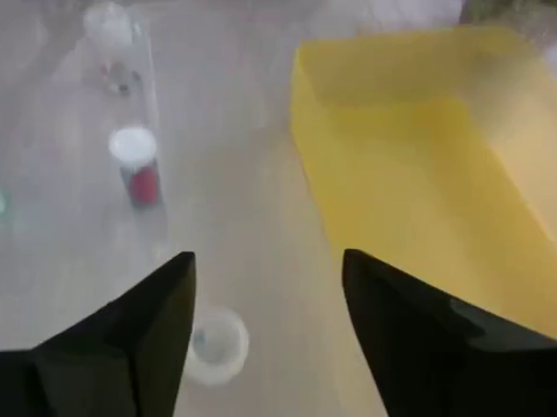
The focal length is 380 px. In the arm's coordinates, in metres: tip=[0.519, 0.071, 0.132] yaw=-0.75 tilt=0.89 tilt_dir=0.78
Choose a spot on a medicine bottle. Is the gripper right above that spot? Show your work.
Medicine bottle: at (218, 345)
Spot straight below the gripper: (250, 353)
Error right in the picture ≈ -0.019 m
Error up in the picture ≈ 0.004 m
Picture right, in the arm's axes = (cos(yaw), sin(yaw)) = (cos(-0.75), sin(-0.75)) = (0.732, -0.682)
Picture up, in the arm's axes = (-sin(yaw), cos(yaw)) = (0.682, 0.732)
Move = error right * picture right + error up * picture up = -0.019 * (0.732, -0.682) + 0.004 * (0.682, 0.732) = (-0.011, 0.016) m
Target = tip + move = (0.519, 0.071) + (-0.011, 0.016) = (0.508, 0.087) m
Distance to move = sqrt((-0.011)^2 + 0.016^2) = 0.019 m
Lined up (within 0.02 m)? 0.019 < 0.02, so yes
